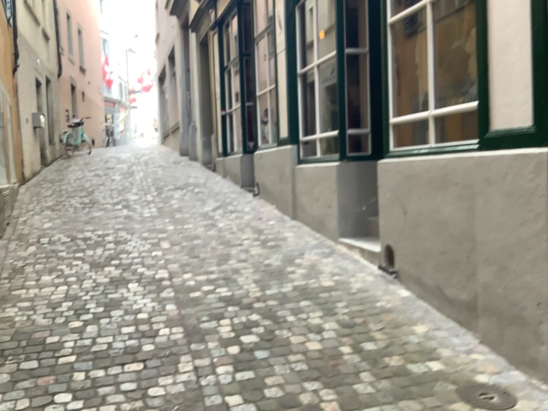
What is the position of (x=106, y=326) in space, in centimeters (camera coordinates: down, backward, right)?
(75, -349, -104)

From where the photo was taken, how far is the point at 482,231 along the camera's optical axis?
10.5 feet

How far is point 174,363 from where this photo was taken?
302 cm

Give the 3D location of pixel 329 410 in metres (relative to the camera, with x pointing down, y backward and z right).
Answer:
(0.92, -2.56, 0.25)

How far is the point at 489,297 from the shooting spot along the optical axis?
3.14 m

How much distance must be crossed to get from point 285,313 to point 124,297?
1176 mm

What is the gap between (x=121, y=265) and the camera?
4.76m

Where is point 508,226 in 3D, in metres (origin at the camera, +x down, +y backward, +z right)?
(0.11, -2.98, 1.21)

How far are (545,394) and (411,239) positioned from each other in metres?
1.48

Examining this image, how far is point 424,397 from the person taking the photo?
267 centimetres

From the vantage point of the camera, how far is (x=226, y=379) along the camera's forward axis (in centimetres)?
285

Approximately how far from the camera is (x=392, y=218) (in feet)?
14.0

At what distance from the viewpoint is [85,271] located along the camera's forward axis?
458cm

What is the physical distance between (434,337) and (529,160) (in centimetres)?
116

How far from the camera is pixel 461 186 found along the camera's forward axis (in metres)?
3.37

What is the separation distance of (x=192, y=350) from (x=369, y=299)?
1.31 meters
